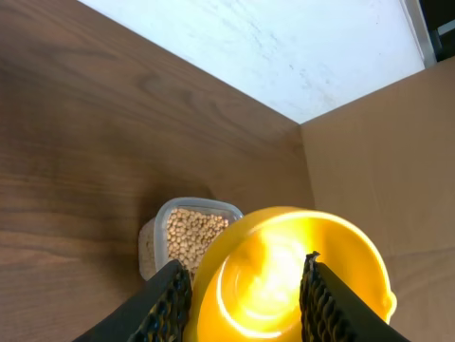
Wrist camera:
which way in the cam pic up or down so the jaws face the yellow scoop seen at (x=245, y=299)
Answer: down
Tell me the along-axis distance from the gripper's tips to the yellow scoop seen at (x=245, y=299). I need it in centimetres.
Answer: 0.8 cm
